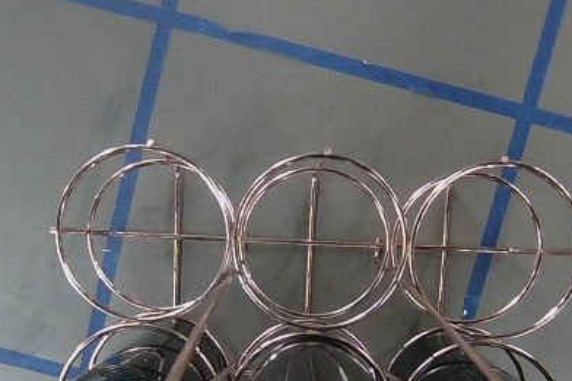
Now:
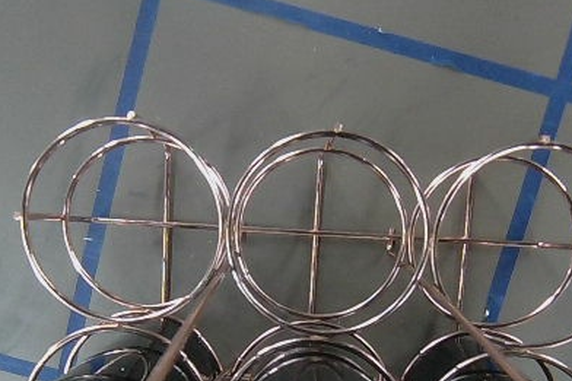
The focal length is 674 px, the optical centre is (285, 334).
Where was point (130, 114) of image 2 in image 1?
[149, 141]
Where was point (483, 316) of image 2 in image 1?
[461, 315]
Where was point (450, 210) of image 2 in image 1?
[426, 221]
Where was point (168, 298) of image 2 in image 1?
[179, 302]
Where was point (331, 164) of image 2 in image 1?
[323, 181]
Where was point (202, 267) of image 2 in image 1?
[209, 273]
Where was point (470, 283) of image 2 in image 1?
[449, 287]
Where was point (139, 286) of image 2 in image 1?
[153, 292]
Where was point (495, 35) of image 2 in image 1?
[466, 66]
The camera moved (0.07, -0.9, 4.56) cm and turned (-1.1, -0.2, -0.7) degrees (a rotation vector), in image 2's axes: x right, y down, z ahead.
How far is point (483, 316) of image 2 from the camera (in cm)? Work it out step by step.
In image 1: (461, 315)
Lens distortion: small
With the camera's turn undone = (461, 315) rotated by (1.1, 0.2, 0.7) degrees = (464, 304)
Shift in x = 464 - 483 = -19 px
Pixels from centre = 464 - 285 = 179 px
Depth = (focal length * move right - pixels from centre * move ahead) / shift = (674 * 0.07 - 179 * 4.56) / (-19) = (47.18 - 816.24) / (-19) = -769.06 / (-19) = 40.5 cm
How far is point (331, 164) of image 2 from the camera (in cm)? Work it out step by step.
In image 1: (323, 181)
Lens distortion: small
With the camera's turn undone = (323, 181) rotated by (1.1, 0.2, 0.7) degrees = (327, 168)
Shift in x = 327 - 331 = -4 px, too small to triangulate
Depth by eye: about 39.0 cm
